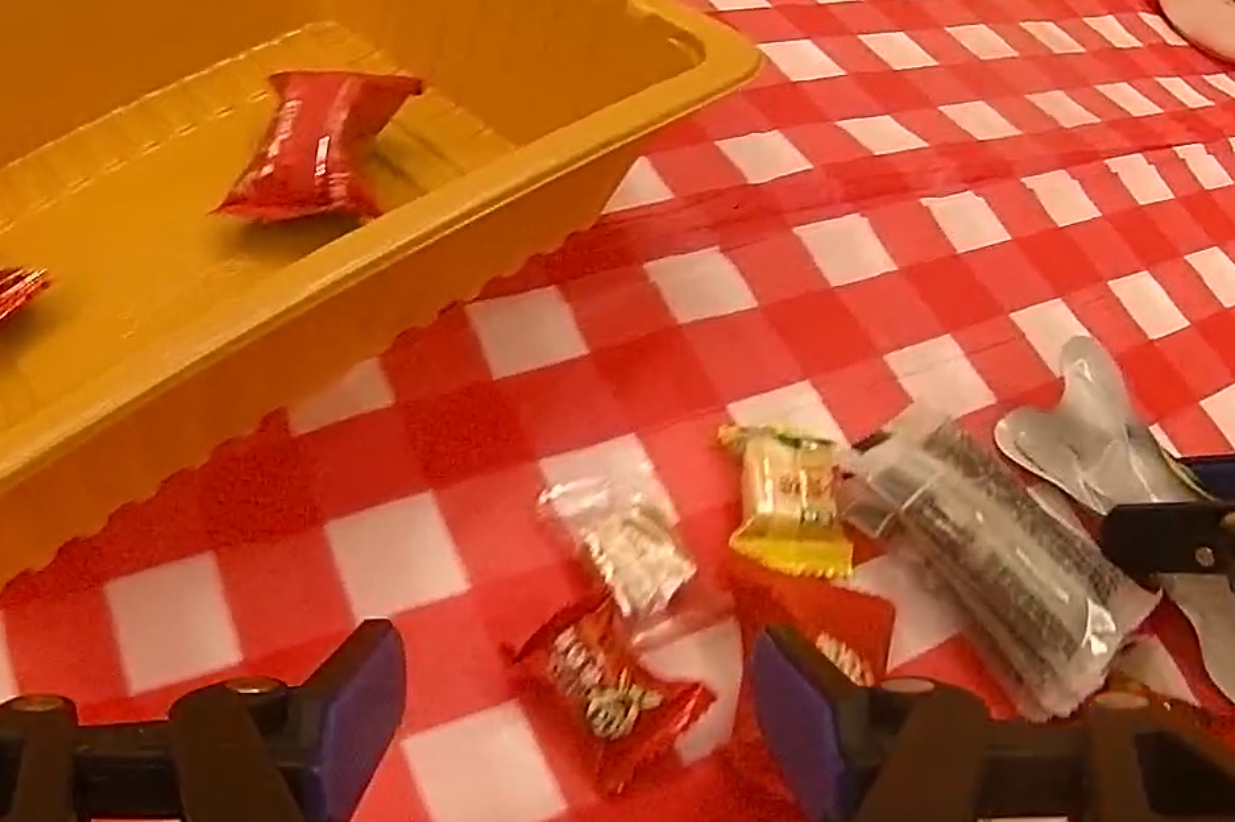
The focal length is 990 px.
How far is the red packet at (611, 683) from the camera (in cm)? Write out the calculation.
True size ≈ 3.7 cm
Edges: (558, 613), (663, 751)
Apparent size = sqrt((663 - 558)^2 + (751 - 613)^2) = 173 px
Distance from the camera = focal length * true size / apparent size = 990 * 3.7 / 173 = 21.2 cm
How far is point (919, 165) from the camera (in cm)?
34.0
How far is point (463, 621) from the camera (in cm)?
22.0
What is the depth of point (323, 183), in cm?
27.2
